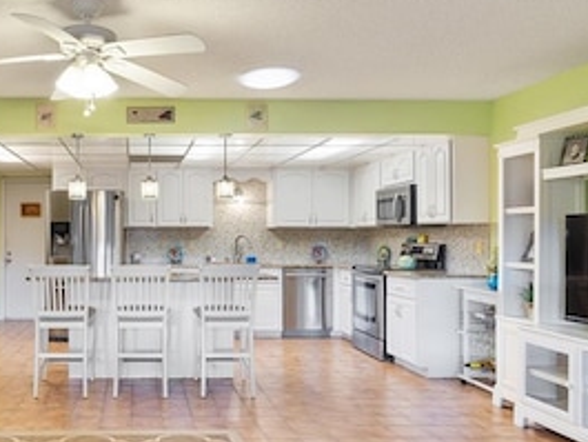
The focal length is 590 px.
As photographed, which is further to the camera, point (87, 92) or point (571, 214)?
point (571, 214)

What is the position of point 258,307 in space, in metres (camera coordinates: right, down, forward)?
(-0.52, 1.12, 7.60)

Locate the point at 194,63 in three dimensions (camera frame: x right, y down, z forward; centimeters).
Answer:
(-69, -105, 390)

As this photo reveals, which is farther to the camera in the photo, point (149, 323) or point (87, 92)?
point (149, 323)

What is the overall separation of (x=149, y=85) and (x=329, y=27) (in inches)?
41.8

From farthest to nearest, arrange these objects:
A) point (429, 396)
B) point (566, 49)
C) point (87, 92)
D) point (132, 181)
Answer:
point (132, 181), point (429, 396), point (566, 49), point (87, 92)

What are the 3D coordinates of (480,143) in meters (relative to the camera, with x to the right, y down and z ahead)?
(1.54, -0.67, 5.83)

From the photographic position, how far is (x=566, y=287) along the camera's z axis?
171 inches

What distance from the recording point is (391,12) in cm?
332

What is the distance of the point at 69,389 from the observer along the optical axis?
14.8ft

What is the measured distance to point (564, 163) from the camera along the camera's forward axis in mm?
4429

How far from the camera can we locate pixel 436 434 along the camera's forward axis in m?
4.05

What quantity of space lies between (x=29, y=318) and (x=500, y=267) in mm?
6431

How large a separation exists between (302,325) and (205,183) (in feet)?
7.32

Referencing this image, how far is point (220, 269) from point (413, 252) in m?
2.54

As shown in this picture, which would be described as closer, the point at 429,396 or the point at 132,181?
the point at 429,396

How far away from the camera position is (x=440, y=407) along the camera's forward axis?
4.73m

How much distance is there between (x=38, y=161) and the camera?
22.1ft

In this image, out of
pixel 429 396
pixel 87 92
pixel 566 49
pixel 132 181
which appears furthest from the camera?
pixel 132 181

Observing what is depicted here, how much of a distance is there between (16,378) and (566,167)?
14.5ft

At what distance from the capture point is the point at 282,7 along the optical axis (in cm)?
311

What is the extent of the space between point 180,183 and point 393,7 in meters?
4.82

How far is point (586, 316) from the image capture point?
13.6 ft
